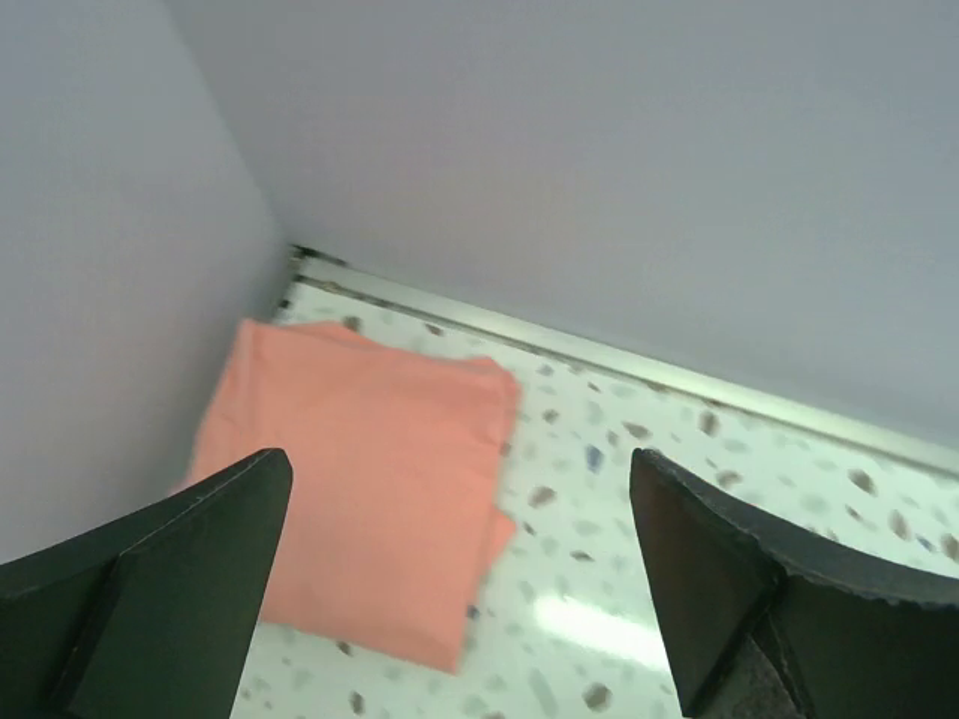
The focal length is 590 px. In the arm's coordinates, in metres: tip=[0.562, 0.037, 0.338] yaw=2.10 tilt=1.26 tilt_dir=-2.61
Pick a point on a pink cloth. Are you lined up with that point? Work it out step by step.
Pink cloth: at (394, 435)
Spot straight below the gripper: (479, 566)
Error right in the image: about -0.066 m
Error up in the image: about 0.097 m
Image right, in the arm's axes = (cos(yaw), sin(yaw)) = (cos(2.10), sin(2.10)) = (-0.505, 0.863)
Image up, in the arm's axes = (-sin(yaw), cos(yaw)) = (-0.863, -0.505)
Move = error right * image right + error up * image up = -0.066 * (-0.505, 0.863) + 0.097 * (-0.863, -0.505) = (-0.050, -0.106) m
Goal = tip + move = (0.562, 0.037) + (-0.050, -0.106) = (0.512, -0.069) m
Length of the move = sqrt((-0.050)^2 + (-0.106)^2) = 0.117 m
Lined up (within 0.02 m)? 0.117 >= 0.02, so no
